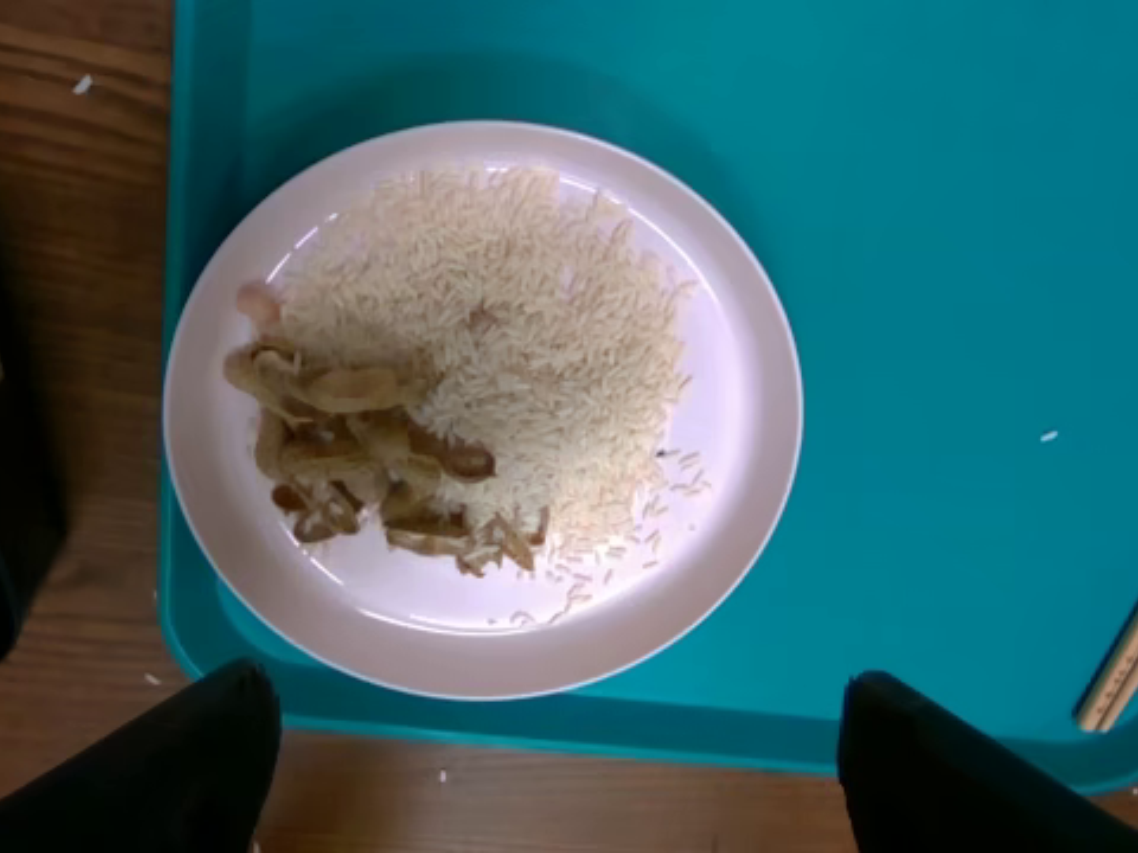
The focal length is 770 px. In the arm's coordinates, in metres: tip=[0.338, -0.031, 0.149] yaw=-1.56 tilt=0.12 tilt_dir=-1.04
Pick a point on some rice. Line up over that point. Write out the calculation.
Rice: at (477, 283)
Going straight down, the gripper lands at: (508, 364)
Offset right in the picture ≈ -0.008 m
Offset up in the picture ≈ 0.022 m
Picture right, in the arm's axes = (cos(yaw), sin(yaw)) = (cos(-1.56), sin(-1.56)) = (0.011, -1.000)
Picture up, in the arm's axes = (-sin(yaw), cos(yaw)) = (1.000, 0.011)
Move = offset right × picture right + offset up × picture up = -0.008 × (0.011, -1.000) + 0.022 × (1.000, 0.011) = (0.022, 0.008) m
Goal = tip + move = (0.338, -0.031) + (0.022, 0.008) = (0.360, -0.023) m
Length of the move = √(0.022² + 0.008²) = 0.023 m
Lined up before moving (within 0.02 m)? 0.023 ≥ 0.02, so no
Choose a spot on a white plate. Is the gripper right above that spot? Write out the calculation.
White plate: at (435, 631)
Going straight down, the gripper lands at: (508, 364)
Offset right in the picture ≈ -0.027 m
Offset up in the picture ≈ -0.100 m
Picture right, in the arm's axes = (cos(yaw), sin(yaw)) = (cos(-1.56), sin(-1.56)) = (0.011, -1.000)
Picture up, in the arm's axes = (-sin(yaw), cos(yaw)) = (1.000, 0.011)
Move = offset right × picture right + offset up × picture up = -0.027 × (0.011, -1.000) + (-0.100) × (1.000, 0.011) = (-0.100, 0.026) m
Goal = tip + move = (0.338, -0.031) + (-0.100, 0.026) = (0.238, -0.005) m
Length of the move = √((-0.100)² + 0.026²) = 0.103 m
Lined up (within 0.02 m)? 0.103 ≥ 0.02, so no
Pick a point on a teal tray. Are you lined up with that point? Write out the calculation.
Teal tray: at (1011, 176)
Going straight down, the gripper lands at: (508, 364)
Offset right in the picture ≈ 0.152 m
Offset up in the picture ≈ 0.051 m
Picture right, in the arm's axes = (cos(yaw), sin(yaw)) = (cos(-1.56), sin(-1.56)) = (0.011, -1.000)
Picture up, in the arm's axes = (-sin(yaw), cos(yaw)) = (1.000, 0.011)
Move = offset right × picture right + offset up × picture up = 0.152 × (0.011, -1.000) + 0.051 × (1.000, 0.011) = (0.053, -0.151) m
Goal = tip + move = (0.338, -0.031) + (0.053, -0.151) = (0.391, -0.182) m
Length of the move = √(0.053² + (-0.151)²) = 0.160 m
Lined up (within 0.02 m)? 0.160 ≥ 0.02, so no
